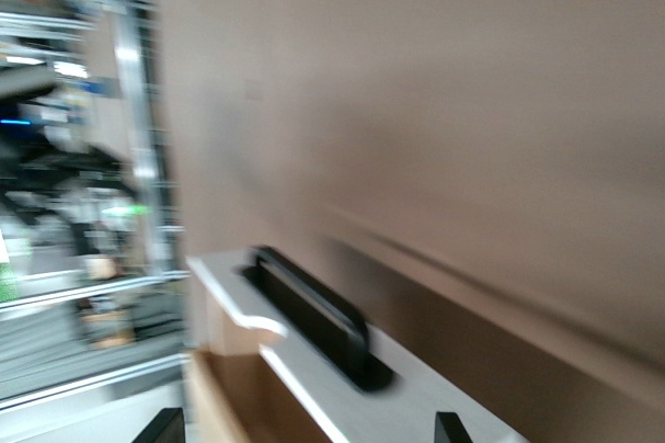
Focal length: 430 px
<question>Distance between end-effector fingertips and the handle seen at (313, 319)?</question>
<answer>15.5cm</answer>
